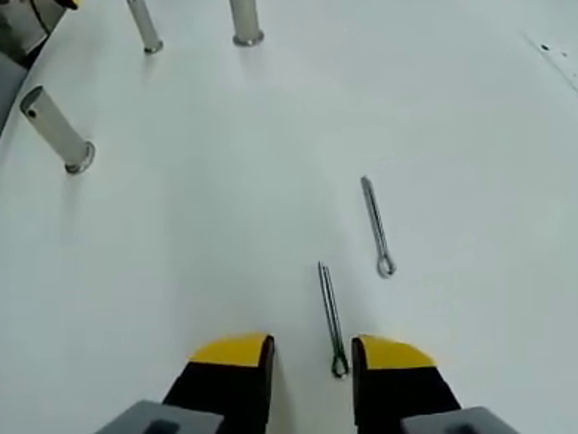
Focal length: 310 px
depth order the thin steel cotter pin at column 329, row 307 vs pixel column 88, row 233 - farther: pixel column 88, row 233
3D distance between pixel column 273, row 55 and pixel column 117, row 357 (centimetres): 22.1
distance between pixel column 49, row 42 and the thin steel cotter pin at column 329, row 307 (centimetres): 48.4
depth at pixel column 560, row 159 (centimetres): 16.0
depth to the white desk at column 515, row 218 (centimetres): 14.5
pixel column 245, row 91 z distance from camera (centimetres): 19.7
